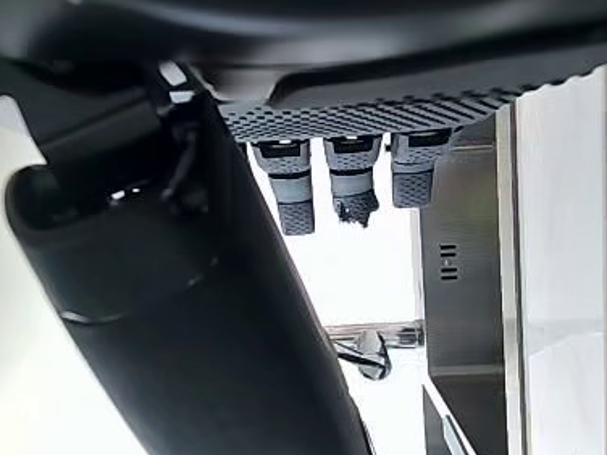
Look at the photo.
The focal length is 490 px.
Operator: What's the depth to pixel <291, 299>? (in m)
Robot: 0.071 meters
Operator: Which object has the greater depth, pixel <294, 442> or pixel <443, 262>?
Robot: Pixel <443, 262>
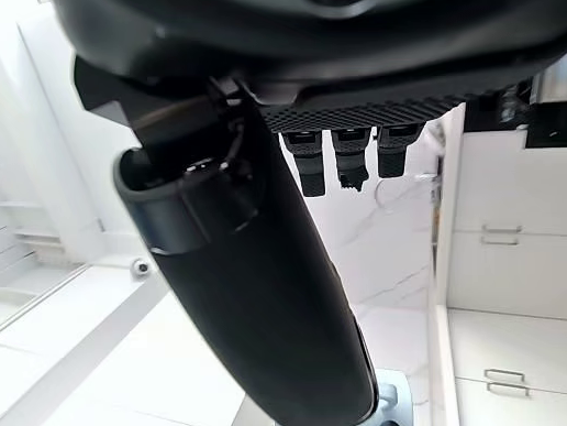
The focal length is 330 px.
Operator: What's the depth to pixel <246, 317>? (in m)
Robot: 0.075 meters
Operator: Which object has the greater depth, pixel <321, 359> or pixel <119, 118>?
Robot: Pixel <321, 359>
